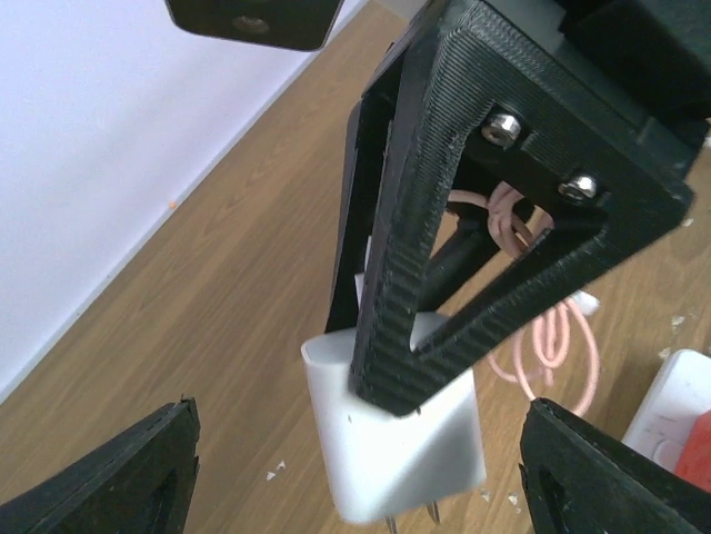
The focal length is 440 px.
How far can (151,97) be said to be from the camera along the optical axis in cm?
40.3

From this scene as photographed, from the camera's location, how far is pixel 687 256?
11.50 inches

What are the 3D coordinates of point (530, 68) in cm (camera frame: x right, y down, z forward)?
(3.2, -3.7, 7.9)

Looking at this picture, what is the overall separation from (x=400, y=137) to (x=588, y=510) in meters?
0.073

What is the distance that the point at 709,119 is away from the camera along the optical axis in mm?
91

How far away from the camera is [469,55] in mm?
78

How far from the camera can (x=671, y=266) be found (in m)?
0.292

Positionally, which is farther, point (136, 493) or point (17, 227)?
point (17, 227)

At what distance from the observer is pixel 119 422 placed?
0.339 m

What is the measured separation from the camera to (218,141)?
48.2cm

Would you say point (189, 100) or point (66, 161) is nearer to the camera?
point (66, 161)

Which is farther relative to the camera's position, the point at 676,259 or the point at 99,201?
the point at 99,201

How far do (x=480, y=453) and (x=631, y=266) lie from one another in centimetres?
25.2

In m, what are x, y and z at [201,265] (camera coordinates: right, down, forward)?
(-0.142, -0.006, 0.406)

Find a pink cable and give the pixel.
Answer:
(550, 346)

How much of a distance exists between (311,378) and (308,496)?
0.205m

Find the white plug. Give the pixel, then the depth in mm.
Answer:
[406,451], 103 mm

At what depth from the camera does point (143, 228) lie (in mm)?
444
